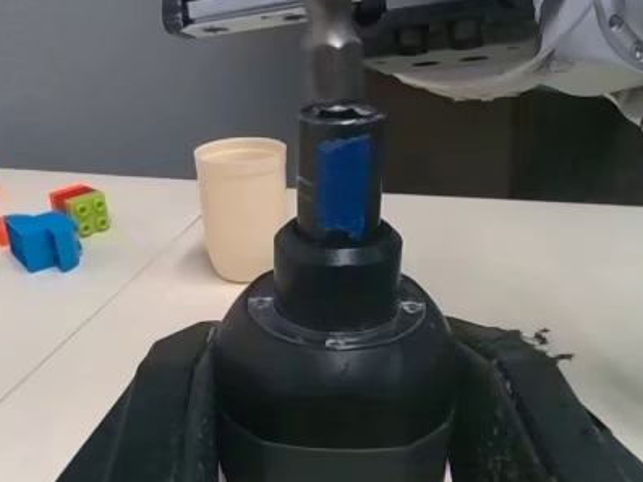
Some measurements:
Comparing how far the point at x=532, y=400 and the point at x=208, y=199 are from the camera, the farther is the point at x=208, y=199.
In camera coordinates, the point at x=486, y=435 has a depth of 77 mm.
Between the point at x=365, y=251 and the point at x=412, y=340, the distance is 13 mm.
